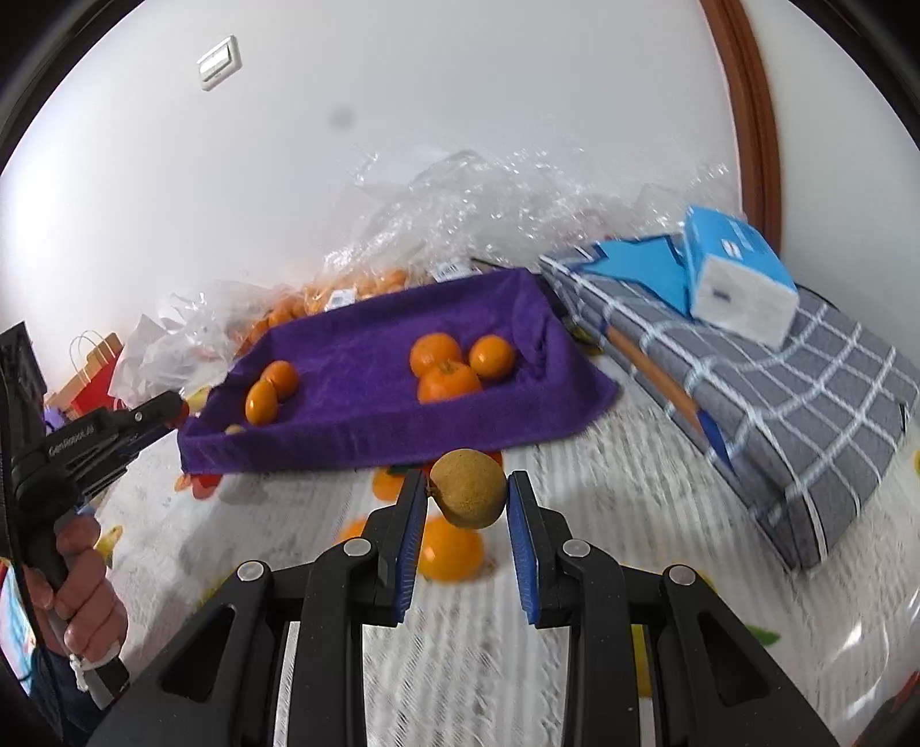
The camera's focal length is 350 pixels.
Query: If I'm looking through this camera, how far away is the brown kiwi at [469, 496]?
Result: 109 mm from the camera.
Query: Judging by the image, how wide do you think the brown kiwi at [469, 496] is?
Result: Roughly 24 mm.
